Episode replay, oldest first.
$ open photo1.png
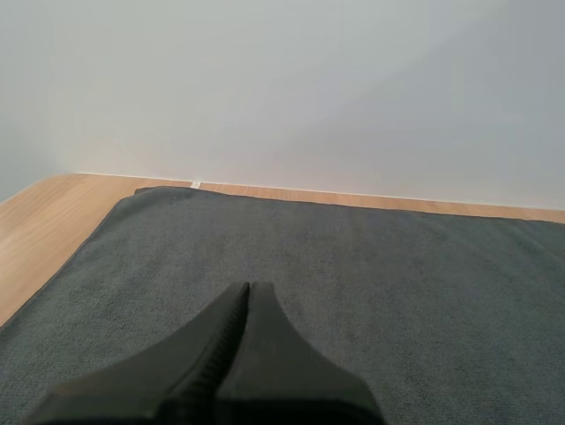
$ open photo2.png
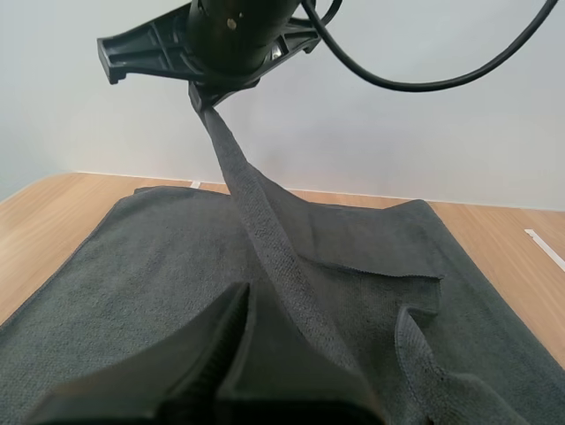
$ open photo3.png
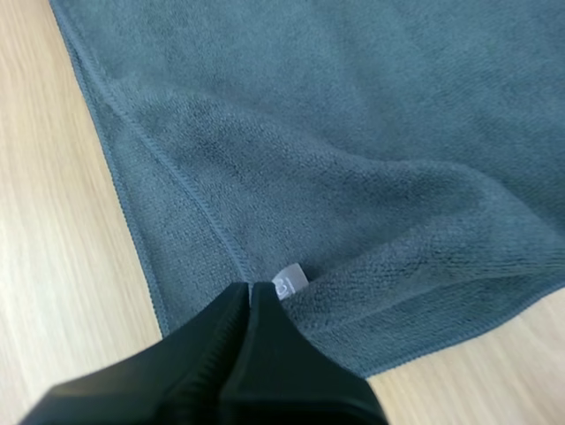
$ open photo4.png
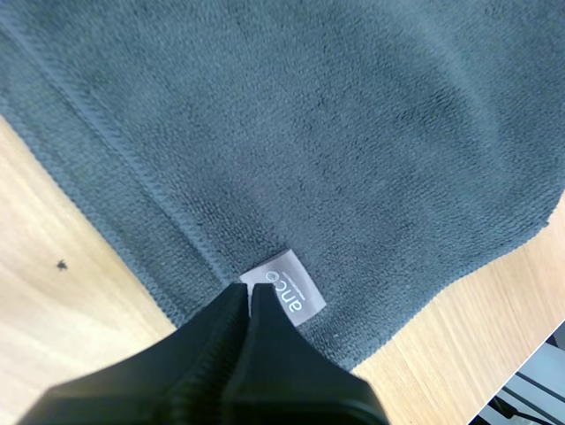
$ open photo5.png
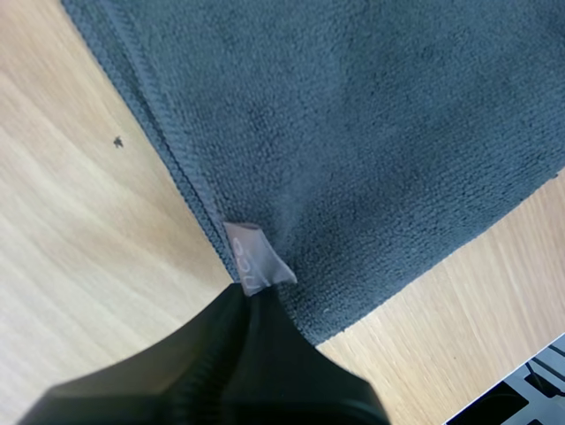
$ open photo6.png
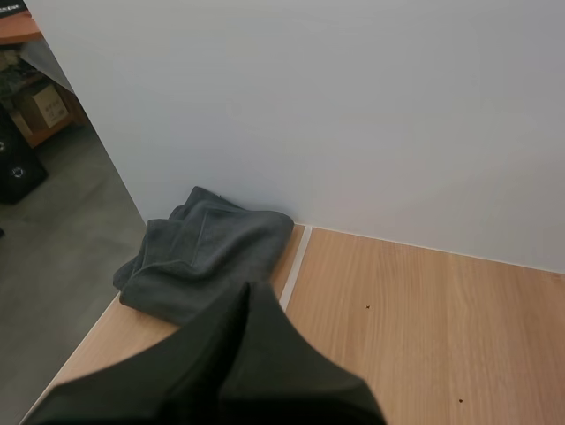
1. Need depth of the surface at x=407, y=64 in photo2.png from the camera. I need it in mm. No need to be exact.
396
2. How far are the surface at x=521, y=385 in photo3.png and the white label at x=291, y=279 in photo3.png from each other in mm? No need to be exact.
129
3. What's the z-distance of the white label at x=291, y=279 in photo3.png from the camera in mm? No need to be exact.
180
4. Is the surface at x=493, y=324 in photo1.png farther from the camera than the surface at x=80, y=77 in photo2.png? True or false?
false
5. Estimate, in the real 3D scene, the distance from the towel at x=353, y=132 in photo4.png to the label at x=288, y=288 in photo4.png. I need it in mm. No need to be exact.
71
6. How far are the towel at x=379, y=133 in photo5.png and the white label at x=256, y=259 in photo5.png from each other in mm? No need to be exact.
74
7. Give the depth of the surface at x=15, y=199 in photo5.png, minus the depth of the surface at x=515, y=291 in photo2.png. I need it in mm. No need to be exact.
-223
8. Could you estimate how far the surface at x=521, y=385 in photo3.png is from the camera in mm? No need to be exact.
174
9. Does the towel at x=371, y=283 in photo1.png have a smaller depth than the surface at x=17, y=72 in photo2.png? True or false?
true
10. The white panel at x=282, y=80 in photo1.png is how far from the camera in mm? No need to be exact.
413
